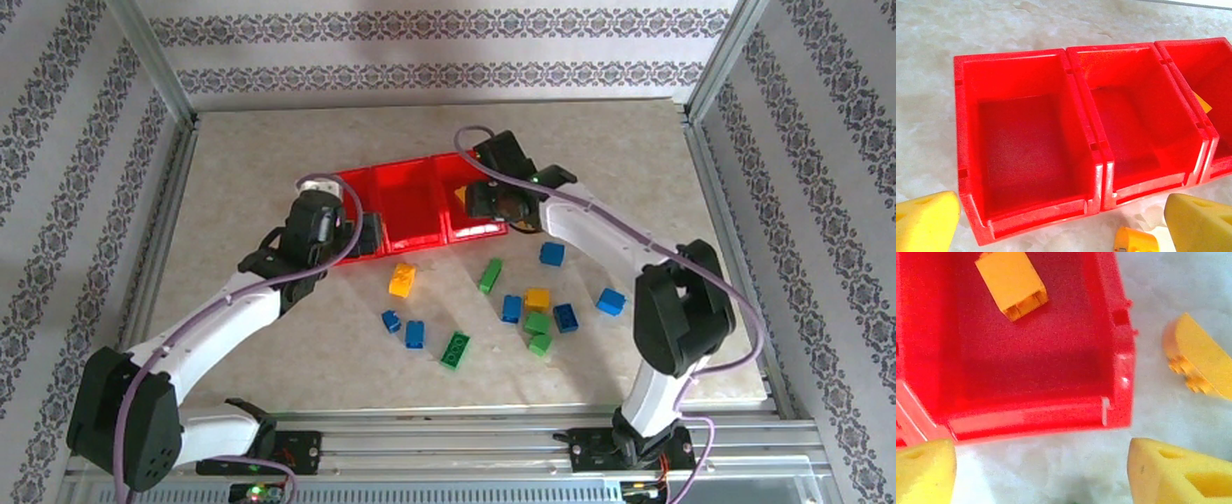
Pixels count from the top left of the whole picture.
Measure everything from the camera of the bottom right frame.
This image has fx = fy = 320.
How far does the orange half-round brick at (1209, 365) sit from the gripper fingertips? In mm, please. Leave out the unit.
133
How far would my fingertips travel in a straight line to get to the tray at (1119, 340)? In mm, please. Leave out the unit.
70
